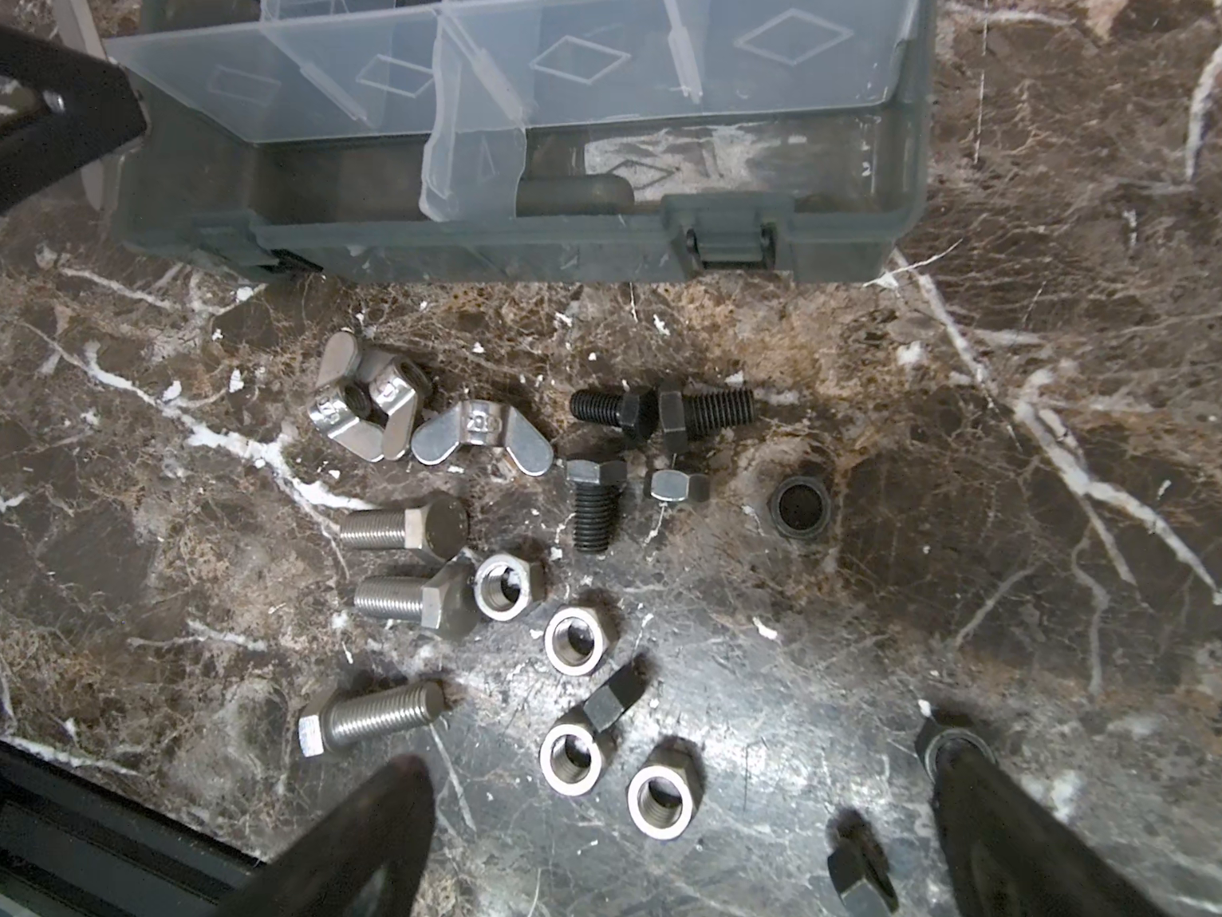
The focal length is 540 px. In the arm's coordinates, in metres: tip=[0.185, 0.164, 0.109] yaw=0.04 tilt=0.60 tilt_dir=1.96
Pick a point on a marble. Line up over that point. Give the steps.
Marble: at (1120, 420)
Spot straight below the gripper: (752, 654)
Error right in the image ≈ 0.120 m
Error up in the image ≈ 0.075 m
Image right, in the arm's axes = (cos(yaw), sin(yaw)) = (cos(0.04), sin(0.04)) = (0.999, 0.040)
Image up, in the arm's axes = (-sin(yaw), cos(yaw)) = (-0.040, 0.999)
Move = error right × image right + error up × image up = 0.120 × (0.999, 0.040) + 0.075 × (-0.040, 0.999) = (0.117, 0.080) m
Target = tip + move = (0.185, 0.164) + (0.117, 0.080) = (0.302, 0.244) m
Distance to move = √(0.117² + 0.080²) = 0.142 m
Lined up to begin with (within 0.02 m)? 0.142 ≥ 0.02, so no
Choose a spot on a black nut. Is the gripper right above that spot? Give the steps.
Black nut: at (620, 689)
Spot straight below the gripper: (752, 654)
Error right in the image ≈ -0.044 m
Error up in the image ≈ -0.010 m
Image right, in the arm's axes = (cos(yaw), sin(yaw)) = (cos(0.04), sin(0.04)) = (0.999, 0.040)
Image up, in the arm's axes = (-sin(yaw), cos(yaw)) = (-0.040, 0.999)
Move = error right × image right + error up × image up = -0.044 × (0.999, 0.040) + (-0.010) × (-0.040, 0.999) = (-0.044, -0.012) m
Target = tip + move = (0.185, 0.164) + (-0.044, -0.012) = (0.141, 0.152) m
Distance to move = √((-0.044)² + (-0.012)²) = 0.046 m
Lined up (within 0.02 m)? 0.046 ≥ 0.02, so no
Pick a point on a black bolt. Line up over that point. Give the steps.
Black bolt: at (599, 480)
Spot straight below the gripper: (752, 654)
Error right in the image ≈ -0.051 m
Error up in the image ≈ 0.057 m
Image right, in the arm's axes = (cos(yaw), sin(yaw)) = (cos(0.04), sin(0.04)) = (0.999, 0.040)
Image up, in the arm's axes = (-sin(yaw), cos(yaw)) = (-0.040, 0.999)
Move = error right × image right + error up × image up = -0.051 × (0.999, 0.040) + 0.057 × (-0.040, 0.999) = (-0.053, 0.055) m
Target = tip + move = (0.185, 0.164) + (-0.053, 0.055) = (0.132, 0.219) m
Distance to move = √((-0.053)² + 0.055²) = 0.076 m
Lined up to begin with (within 0.02 m)? 0.076 ≥ 0.02, so no
